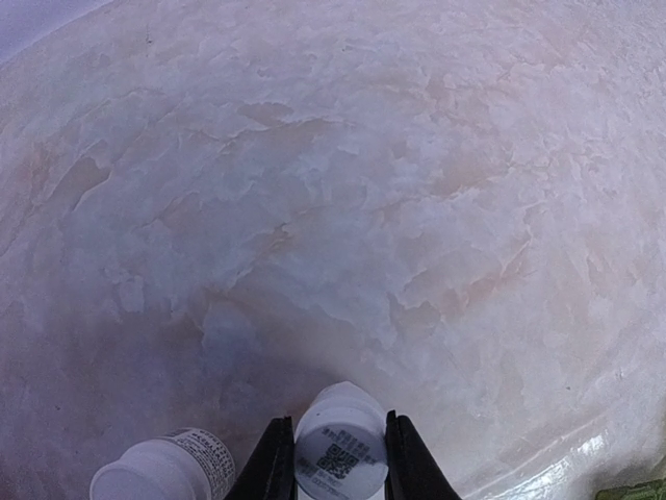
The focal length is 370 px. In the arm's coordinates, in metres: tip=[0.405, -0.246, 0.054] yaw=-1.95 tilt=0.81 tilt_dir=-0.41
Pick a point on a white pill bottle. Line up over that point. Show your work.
White pill bottle: at (340, 454)
Spot straight below the gripper: (338, 432)
Gap right in the image: about -0.001 m
Gap up in the image: about -0.004 m
Image right, in the arm's axes = (cos(yaw), sin(yaw)) = (cos(-1.95), sin(-1.95)) = (-0.370, -0.929)
Image up, in the arm's axes = (-sin(yaw), cos(yaw)) = (0.929, -0.370)
Move = gap right * image right + gap up * image up = -0.001 * (-0.370, -0.929) + (-0.004) * (0.929, -0.370) = (-0.003, 0.002) m
Goal = tip + move = (0.405, -0.246) + (-0.003, 0.002) = (0.402, -0.244) m
Distance to move = sqrt((-0.003)^2 + 0.002^2) = 0.004 m
Already lined up (within 0.02 m)? 0.004 < 0.02, so yes
